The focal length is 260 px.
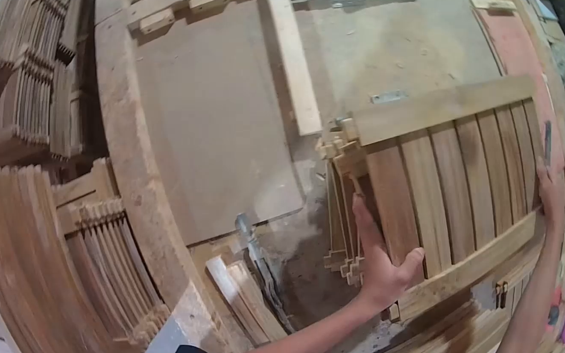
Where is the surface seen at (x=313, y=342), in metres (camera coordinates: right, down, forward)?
(0.041, 0.238, 0.319)

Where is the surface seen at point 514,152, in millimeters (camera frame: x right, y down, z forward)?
(399, -36, 322)

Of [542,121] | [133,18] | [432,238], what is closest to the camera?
[432,238]

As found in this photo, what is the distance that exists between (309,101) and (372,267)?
0.338 meters

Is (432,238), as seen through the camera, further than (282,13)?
No

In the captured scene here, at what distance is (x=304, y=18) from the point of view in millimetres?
551

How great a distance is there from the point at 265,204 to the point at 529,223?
54.5 cm

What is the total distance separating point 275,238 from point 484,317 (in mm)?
615

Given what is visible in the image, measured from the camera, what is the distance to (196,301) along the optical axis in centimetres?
51.0

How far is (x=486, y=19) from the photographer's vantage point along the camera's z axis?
56.3 centimetres

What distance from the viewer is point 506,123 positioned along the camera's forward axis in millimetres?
321

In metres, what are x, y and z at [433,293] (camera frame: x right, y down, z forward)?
(0.215, 0.173, 0.309)

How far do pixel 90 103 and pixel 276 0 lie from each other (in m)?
0.978

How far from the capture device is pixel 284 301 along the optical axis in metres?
0.561

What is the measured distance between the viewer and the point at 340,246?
0.551 m

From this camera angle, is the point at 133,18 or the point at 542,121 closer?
the point at 133,18

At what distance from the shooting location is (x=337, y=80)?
0.560 m

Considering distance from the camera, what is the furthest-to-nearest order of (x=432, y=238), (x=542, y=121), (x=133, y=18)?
(x=542, y=121) → (x=133, y=18) → (x=432, y=238)

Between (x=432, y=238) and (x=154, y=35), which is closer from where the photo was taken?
(x=432, y=238)

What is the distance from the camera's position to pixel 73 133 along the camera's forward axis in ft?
2.929

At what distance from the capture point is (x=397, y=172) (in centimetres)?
31.0

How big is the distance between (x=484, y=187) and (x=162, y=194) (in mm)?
598

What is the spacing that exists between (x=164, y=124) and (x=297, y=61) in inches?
12.58
